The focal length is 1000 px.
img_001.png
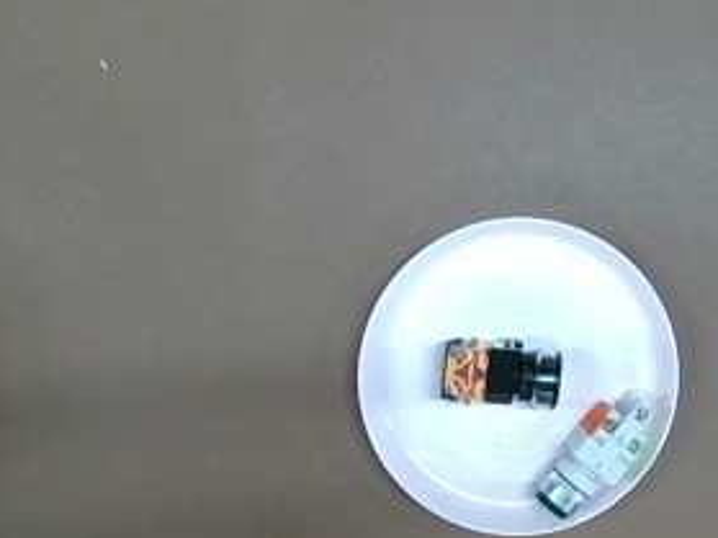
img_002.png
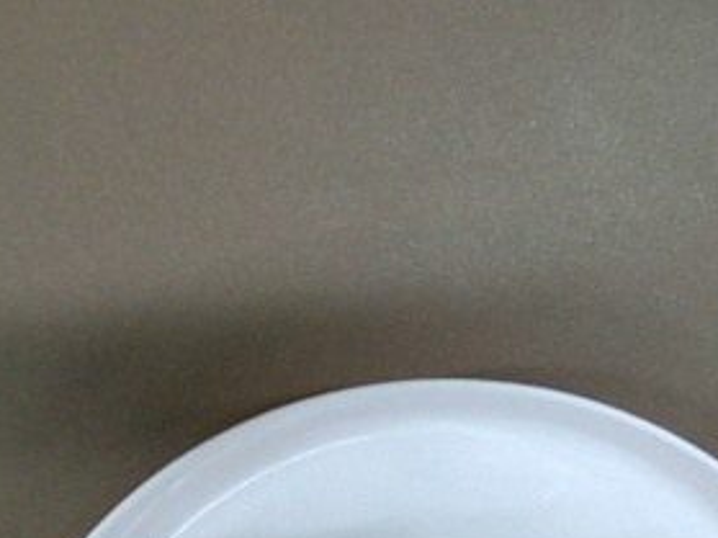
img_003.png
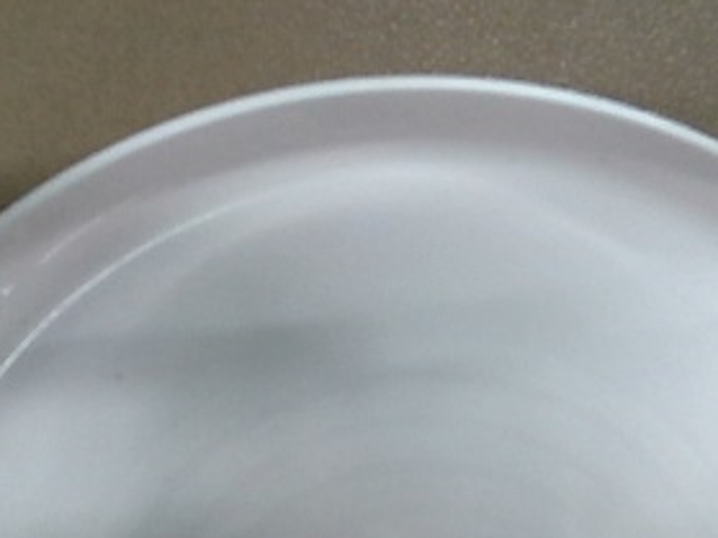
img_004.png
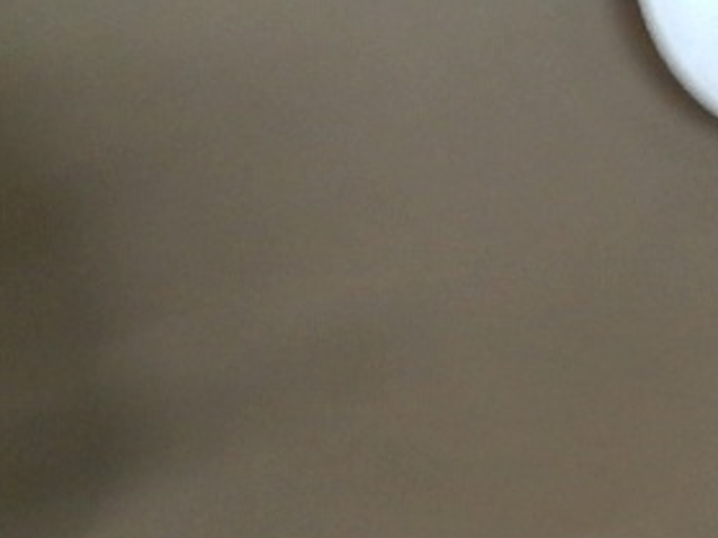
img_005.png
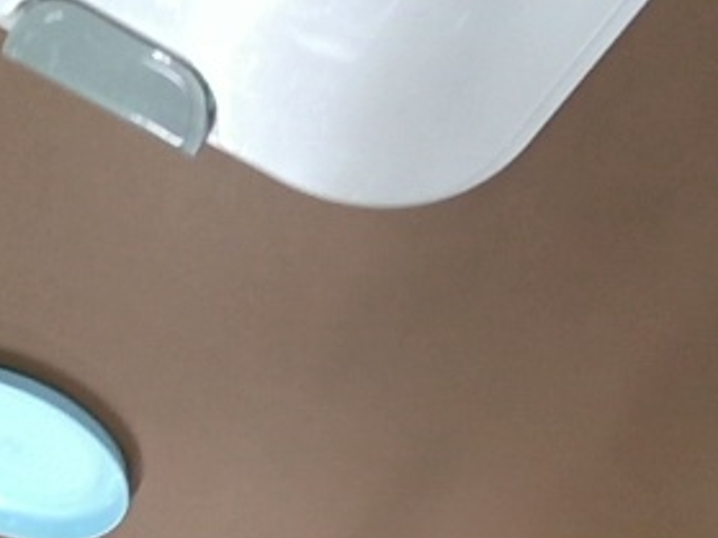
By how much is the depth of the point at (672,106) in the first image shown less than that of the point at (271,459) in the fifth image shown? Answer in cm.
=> 11.7
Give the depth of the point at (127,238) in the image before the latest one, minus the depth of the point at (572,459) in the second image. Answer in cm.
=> 21.6
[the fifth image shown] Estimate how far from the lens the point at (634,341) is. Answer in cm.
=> 55.4
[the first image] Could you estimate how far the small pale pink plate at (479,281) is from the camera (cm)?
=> 57.7
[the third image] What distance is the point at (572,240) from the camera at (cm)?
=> 14.0
